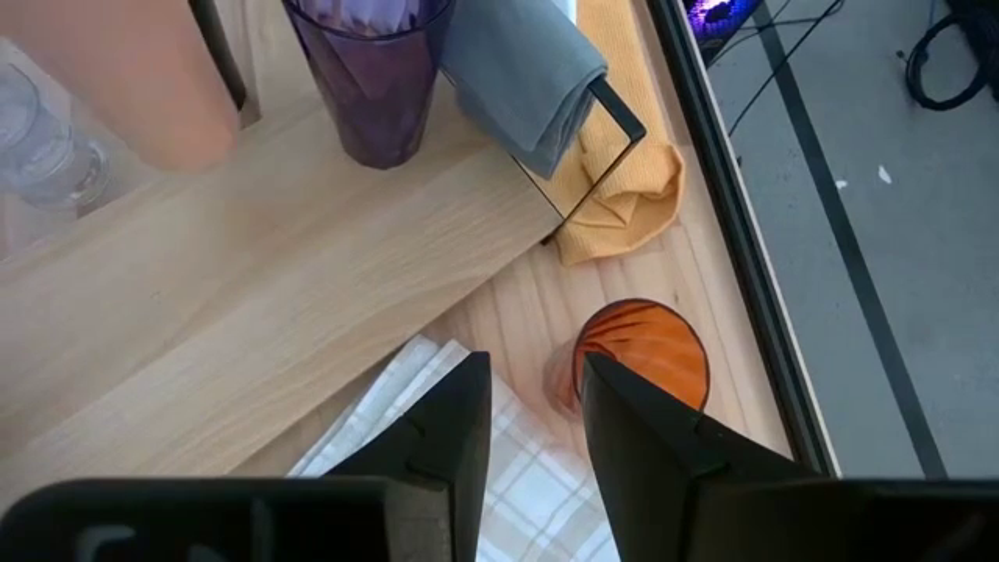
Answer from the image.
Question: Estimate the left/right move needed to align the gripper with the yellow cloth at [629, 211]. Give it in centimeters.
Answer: Right: 10.6 centimeters

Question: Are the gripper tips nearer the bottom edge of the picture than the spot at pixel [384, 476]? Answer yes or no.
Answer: No

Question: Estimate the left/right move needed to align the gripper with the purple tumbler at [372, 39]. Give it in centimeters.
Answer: Left: 6.8 centimeters

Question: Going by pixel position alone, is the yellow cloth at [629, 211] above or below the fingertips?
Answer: Above

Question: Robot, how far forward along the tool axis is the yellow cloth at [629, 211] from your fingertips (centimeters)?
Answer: About 34.4 centimeters

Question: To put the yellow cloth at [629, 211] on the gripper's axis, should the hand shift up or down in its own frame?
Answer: Down

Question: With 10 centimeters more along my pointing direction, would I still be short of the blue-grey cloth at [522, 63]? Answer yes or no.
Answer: Yes

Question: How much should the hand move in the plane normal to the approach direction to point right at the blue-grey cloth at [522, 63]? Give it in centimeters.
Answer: Right: 0.4 centimeters, up: 7.2 centimeters

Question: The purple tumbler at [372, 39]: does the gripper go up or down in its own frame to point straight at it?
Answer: Up

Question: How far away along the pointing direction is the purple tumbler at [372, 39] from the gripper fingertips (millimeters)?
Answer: About 161 millimeters

